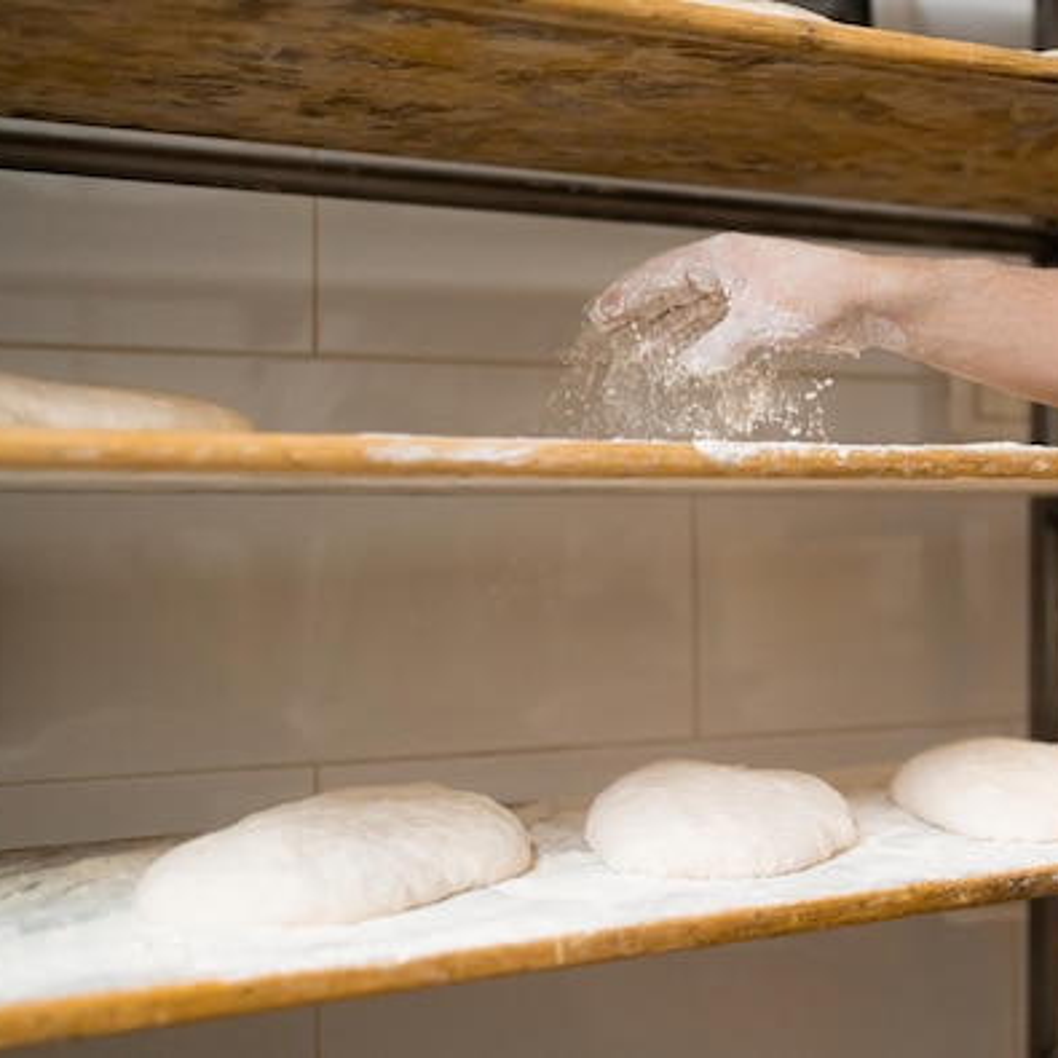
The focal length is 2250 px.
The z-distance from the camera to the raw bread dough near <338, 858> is 1.24 metres.
